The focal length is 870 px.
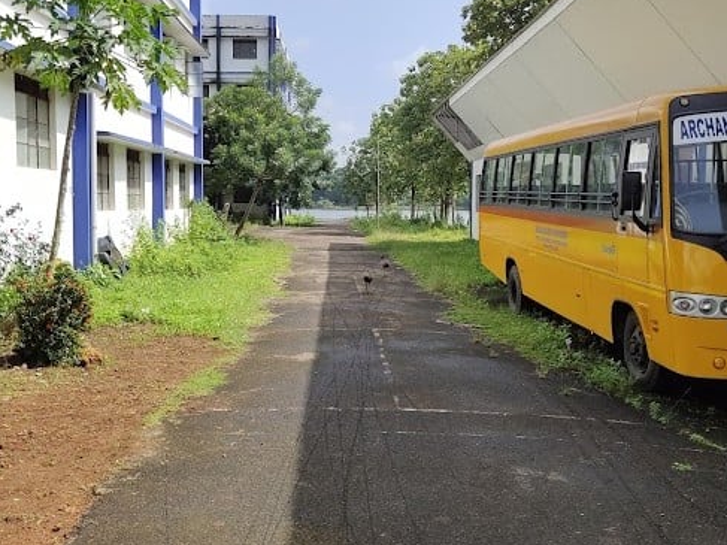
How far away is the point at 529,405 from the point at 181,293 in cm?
764

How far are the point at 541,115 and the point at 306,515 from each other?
1681 centimetres

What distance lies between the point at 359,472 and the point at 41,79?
598 cm

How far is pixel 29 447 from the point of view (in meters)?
5.71

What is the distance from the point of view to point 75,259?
46.8 ft

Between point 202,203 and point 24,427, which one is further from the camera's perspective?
point 202,203

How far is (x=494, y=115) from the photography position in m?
23.6

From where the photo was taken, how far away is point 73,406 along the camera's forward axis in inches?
269

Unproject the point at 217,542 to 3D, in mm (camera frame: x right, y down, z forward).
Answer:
(-704, 1301, 4195)

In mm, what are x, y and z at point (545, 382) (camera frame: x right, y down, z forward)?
(1662, 1008, 7929)

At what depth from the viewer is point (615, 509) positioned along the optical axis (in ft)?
15.3

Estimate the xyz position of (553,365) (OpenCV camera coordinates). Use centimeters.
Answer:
(190, 93, 869)

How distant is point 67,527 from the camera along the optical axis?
172 inches

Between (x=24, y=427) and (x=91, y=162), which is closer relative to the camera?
(x=24, y=427)

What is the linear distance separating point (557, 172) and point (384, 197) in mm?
53970

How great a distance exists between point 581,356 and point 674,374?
5.34 feet

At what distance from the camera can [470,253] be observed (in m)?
24.4

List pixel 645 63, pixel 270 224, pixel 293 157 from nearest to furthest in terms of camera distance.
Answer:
1. pixel 645 63
2. pixel 293 157
3. pixel 270 224

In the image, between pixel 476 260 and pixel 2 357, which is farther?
pixel 476 260

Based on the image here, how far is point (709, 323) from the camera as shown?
624cm

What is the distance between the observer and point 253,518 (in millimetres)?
4495

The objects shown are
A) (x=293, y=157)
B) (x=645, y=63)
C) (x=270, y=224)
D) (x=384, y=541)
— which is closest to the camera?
(x=384, y=541)

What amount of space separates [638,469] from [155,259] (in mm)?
12877
